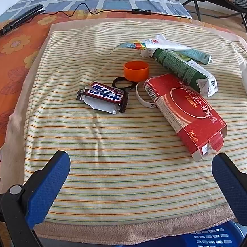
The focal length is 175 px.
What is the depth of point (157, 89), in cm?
27.4
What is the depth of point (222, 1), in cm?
83.4
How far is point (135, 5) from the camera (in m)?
0.684
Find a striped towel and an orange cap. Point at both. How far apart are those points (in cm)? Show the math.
Striped towel: pixel (127, 152), depth ≈ 23.7 cm
Orange cap: pixel (135, 70), depth ≈ 29.1 cm
Gap across the image ≈ 12.3 cm
Depth gap = 29.1 - 23.7 = 5.4 cm
Distance = sqrt(gap across the image^2 + depth gap^2) = sqrt(12.3^2 + 5.4^2) = 13.4 cm
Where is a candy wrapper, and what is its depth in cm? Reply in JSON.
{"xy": [103, 96], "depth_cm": 27.5}
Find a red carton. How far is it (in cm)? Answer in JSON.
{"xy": [185, 112], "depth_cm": 26.0}
